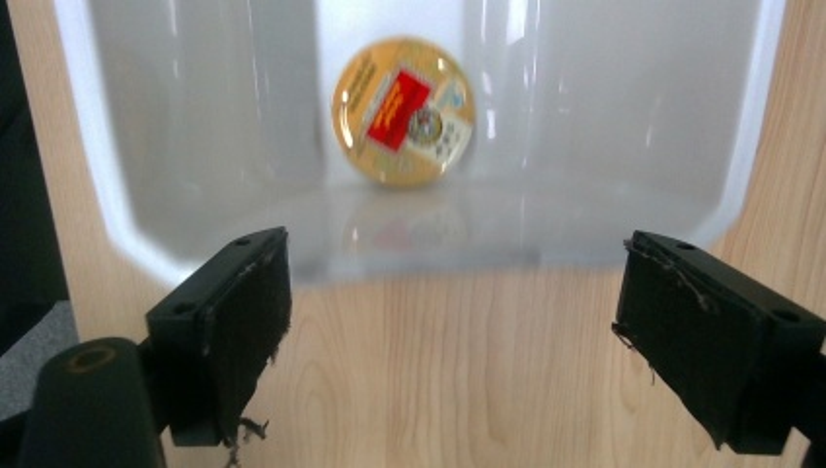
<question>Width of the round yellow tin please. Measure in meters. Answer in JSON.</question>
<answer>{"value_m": 0.066}</answer>
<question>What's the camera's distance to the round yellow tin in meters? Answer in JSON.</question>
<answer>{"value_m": 0.195}</answer>
